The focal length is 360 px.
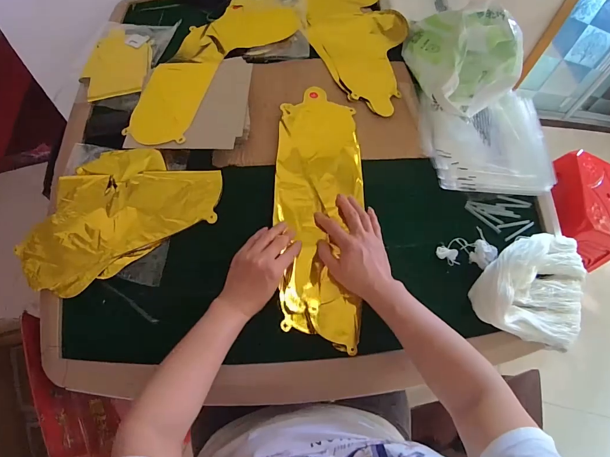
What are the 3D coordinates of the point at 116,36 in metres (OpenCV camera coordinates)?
(-0.435, -0.449, 0.660)

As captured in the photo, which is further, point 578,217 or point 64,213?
point 578,217

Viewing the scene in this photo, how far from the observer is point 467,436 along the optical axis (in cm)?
31.1

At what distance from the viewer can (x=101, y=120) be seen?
1123mm

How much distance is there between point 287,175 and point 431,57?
1.228ft

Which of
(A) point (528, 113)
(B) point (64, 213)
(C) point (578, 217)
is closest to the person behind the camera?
(B) point (64, 213)

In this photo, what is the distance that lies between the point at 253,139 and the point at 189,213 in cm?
16.8

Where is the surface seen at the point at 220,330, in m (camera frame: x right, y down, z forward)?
(-0.107, 0.129, 0.432)

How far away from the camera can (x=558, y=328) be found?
0.478 metres

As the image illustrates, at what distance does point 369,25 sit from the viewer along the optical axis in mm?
690

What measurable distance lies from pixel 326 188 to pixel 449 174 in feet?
0.715

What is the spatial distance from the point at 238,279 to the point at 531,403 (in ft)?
2.956

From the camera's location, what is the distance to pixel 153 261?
1.649 ft

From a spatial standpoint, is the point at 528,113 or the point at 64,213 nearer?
the point at 64,213

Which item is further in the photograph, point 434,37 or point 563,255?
point 434,37

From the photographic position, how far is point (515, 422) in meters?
0.285

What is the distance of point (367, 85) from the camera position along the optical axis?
64.0cm

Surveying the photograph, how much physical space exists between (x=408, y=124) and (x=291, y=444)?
55.1cm

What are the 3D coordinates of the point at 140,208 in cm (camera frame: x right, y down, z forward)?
(-25.8, -3.3, 52.3)

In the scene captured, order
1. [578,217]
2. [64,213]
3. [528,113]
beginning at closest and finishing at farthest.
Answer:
[64,213], [528,113], [578,217]

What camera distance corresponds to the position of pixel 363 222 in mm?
521

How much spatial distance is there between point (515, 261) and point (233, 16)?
2.432 ft

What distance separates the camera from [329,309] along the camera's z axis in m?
0.500
